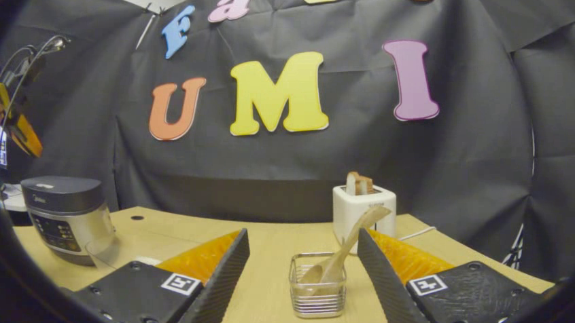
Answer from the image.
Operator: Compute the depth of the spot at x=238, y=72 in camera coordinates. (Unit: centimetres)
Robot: around 80.9cm
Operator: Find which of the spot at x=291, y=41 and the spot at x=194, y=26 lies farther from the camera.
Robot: the spot at x=194, y=26
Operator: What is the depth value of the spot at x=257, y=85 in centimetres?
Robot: around 78.1cm
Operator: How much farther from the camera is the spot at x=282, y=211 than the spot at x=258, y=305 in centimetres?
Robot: around 46.0cm
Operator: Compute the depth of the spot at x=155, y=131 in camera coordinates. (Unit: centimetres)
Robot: around 93.4cm
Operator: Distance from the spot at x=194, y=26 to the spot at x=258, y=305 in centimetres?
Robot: around 135.1cm
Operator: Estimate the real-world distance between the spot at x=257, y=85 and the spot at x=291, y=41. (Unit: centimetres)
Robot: around 24.7cm
